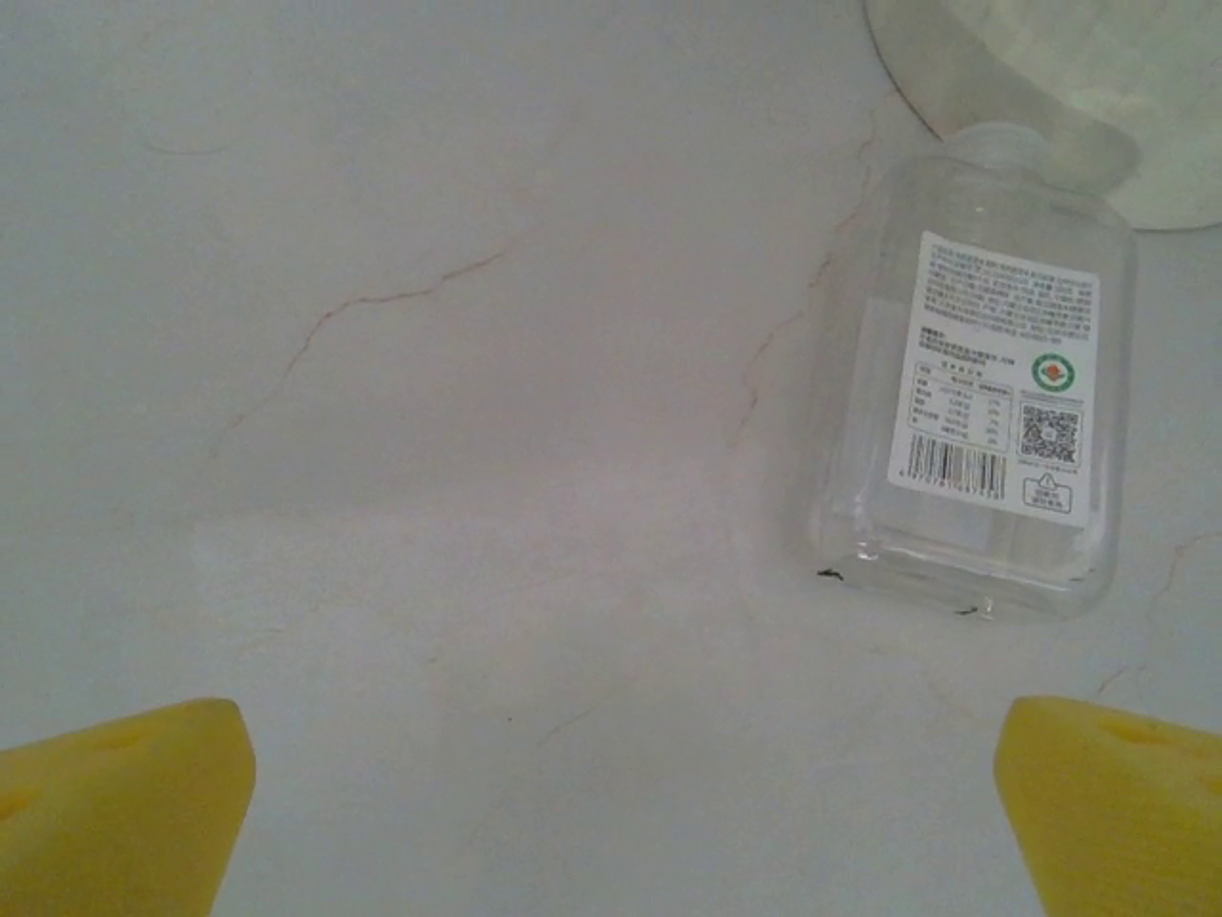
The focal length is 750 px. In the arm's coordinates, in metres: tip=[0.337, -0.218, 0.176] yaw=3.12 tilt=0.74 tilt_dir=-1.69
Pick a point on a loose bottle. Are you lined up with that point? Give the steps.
Loose bottle: pixel (984, 411)
Going straight down, the gripper lands at: (581, 699)
Error right in the image ≈ 0.117 m
Error up in the image ≈ 0.083 m
Image right, in the arm's axes = (cos(yaw), sin(yaw)) = (cos(3.12), sin(3.12)) = (-1.000, 0.022)
Image up, in the arm's axes = (-sin(yaw), cos(yaw)) = (-0.022, -1.000)
Move = error right · image right + error up · image up = 0.117 · (-1.000, 0.022) + 0.083 · (-0.022, -1.000) = (-0.119, -0.080) m
New position = tip + move = (0.337, -0.218) + (-0.119, -0.080) = (0.218, -0.298) m
Distance to move = √((-0.119)² + (-0.080)²) = 0.143 m
Lined up (within 0.02 m)? 0.143 ≥ 0.02, so no
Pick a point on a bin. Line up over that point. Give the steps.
Bin: pixel (1070, 96)
Going straight down, the gripper lands at: (581, 699)
Error right in the image ≈ 0.161 m
Error up in the image ≈ 0.194 m
Image right, in the arm's axes = (cos(yaw), sin(yaw)) = (cos(3.12), sin(3.12)) = (-1.000, 0.022)
Image up, in the arm's axes = (-sin(yaw), cos(yaw)) = (-0.022, -1.000)
Move = error right · image right + error up · image up = 0.161 · (-1.000, 0.022) + 0.194 · (-0.022, -1.000) = (-0.165, -0.190) m
New position = tip + move = (0.337, -0.218) + (-0.165, -0.190) = (0.172, -0.408) m
Distance to move = √((-0.165)² + (-0.190)²) = 0.252 m
Lined up already (within 0.02 m)? 0.252 ≥ 0.02, so no
